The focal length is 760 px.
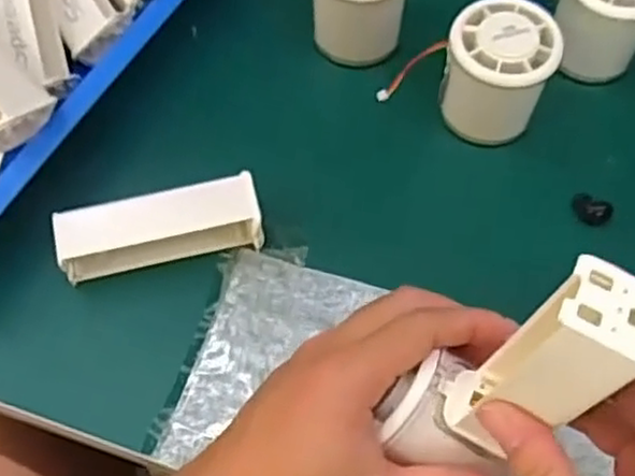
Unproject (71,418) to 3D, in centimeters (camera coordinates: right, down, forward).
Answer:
(-12.9, 9.5, 39.3)

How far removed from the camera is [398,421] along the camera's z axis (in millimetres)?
299

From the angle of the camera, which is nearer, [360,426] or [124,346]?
[360,426]

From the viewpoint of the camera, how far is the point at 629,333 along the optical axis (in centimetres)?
21.3

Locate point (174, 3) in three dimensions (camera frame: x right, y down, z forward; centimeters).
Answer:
(-8.2, -13.4, 44.9)

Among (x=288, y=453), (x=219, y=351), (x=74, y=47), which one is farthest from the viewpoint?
(x=74, y=47)

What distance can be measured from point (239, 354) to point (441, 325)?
0.12m

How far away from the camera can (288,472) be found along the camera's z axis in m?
0.29

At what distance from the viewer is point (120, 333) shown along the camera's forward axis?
40.1 cm

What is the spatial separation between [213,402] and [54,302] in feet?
0.34

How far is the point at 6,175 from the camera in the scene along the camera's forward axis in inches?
15.57

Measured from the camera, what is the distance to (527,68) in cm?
39.2

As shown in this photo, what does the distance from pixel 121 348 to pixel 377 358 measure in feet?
0.54

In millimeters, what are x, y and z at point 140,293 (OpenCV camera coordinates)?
(-94, 30, 404)

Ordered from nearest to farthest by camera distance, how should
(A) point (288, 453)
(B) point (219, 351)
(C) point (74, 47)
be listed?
1. (A) point (288, 453)
2. (B) point (219, 351)
3. (C) point (74, 47)

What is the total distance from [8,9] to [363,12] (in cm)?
19.7

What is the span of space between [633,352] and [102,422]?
11.01 inches

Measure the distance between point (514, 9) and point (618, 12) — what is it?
0.189 ft

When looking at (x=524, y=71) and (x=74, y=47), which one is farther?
(x=74, y=47)

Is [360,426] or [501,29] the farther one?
[501,29]

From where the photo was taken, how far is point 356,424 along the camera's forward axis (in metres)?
0.29

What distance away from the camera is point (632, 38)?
44.4 centimetres

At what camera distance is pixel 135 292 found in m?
0.40
